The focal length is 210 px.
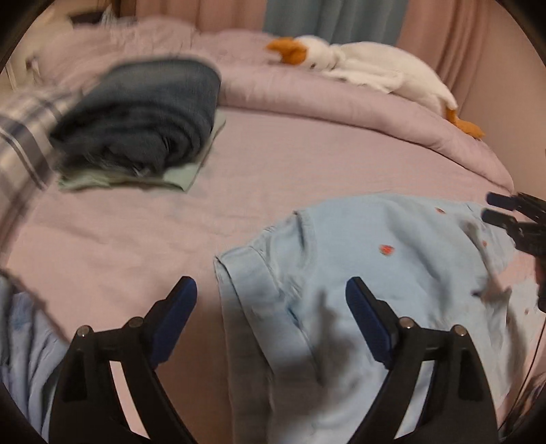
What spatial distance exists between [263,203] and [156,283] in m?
0.127

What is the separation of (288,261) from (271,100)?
0.261 m

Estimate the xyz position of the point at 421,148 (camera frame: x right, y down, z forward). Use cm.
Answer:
(34.4, -17.0, 37.6)

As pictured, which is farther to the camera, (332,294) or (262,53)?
(262,53)

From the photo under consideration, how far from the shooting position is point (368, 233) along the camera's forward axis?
0.636 feet

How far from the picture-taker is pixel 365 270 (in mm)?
171

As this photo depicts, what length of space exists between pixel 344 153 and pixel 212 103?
20.2cm

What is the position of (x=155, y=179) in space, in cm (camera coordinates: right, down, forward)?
(-13.1, -4.5, 20.0)

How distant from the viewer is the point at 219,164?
0.237 meters

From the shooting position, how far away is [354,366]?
116mm

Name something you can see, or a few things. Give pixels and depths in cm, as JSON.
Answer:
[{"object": "pink bed", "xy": [307, 154], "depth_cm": 27.7}]

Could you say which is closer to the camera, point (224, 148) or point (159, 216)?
point (159, 216)

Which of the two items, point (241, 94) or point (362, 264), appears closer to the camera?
point (362, 264)

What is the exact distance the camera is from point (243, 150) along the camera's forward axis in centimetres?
26.1

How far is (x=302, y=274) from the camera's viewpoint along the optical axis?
0.524ft

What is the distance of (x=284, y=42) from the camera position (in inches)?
14.37

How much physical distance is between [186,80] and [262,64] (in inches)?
13.28

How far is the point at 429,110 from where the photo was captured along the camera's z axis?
17.10 inches
